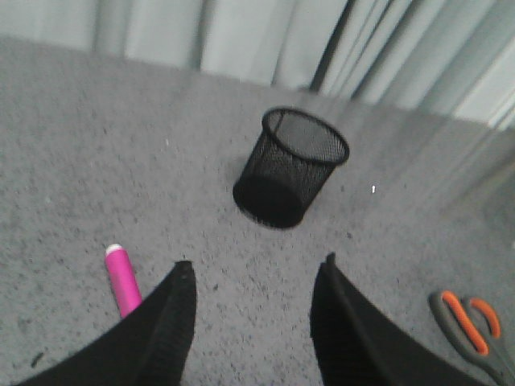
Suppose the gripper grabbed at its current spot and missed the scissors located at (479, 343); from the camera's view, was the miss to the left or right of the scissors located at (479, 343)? Left
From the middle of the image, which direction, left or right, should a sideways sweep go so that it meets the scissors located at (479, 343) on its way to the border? Right
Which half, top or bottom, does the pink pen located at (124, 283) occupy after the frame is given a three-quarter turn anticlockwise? Top
